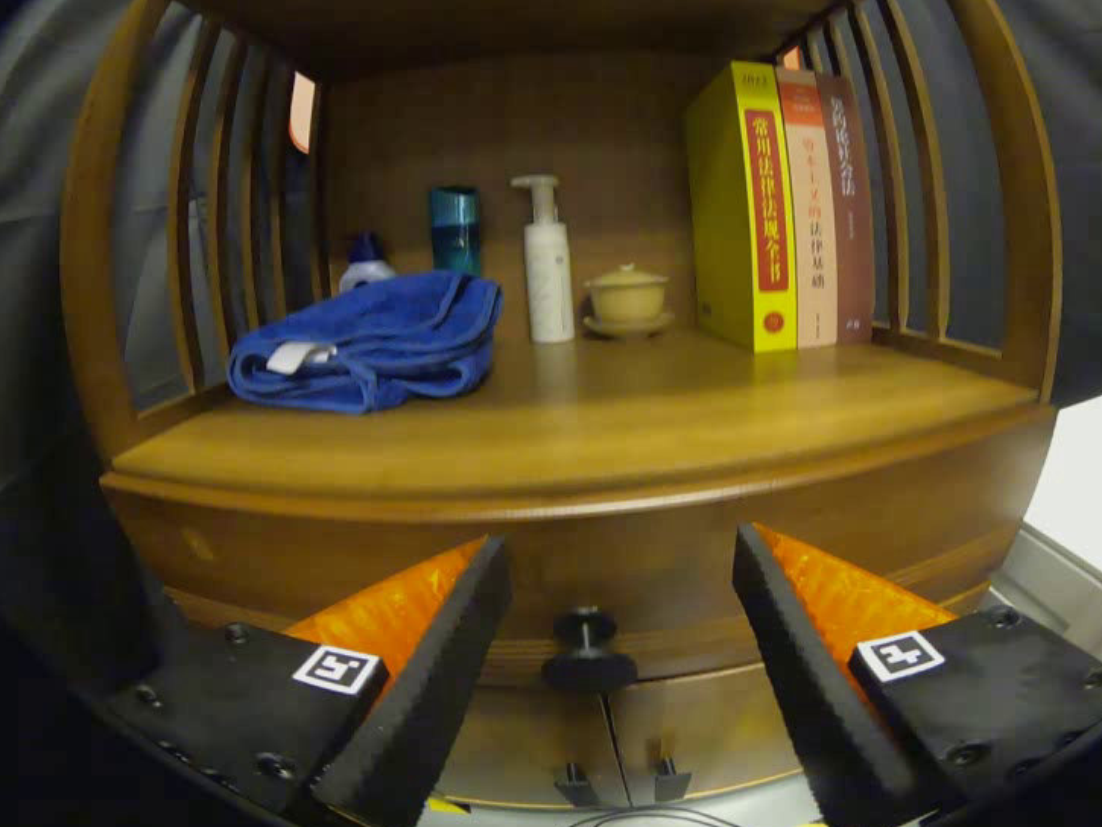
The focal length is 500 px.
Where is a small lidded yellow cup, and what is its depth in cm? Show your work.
Pixel: (627, 298)
Endpoints: (584, 301), (665, 301)
Size in the image = 665 - 584 = 81 px
Physical size ≈ 7.9 cm
Depth = focal length · physical size / size in the image = 500 · 7.9 / 81 = 48.8 cm
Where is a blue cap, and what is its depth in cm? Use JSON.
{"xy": [365, 262], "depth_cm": 48.0}
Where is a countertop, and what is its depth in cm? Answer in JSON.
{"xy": [572, 417], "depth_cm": 26.1}
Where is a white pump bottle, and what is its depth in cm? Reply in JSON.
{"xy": [546, 262], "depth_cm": 50.4}
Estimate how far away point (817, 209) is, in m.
0.391
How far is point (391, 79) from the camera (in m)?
0.482
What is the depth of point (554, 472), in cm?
19.9
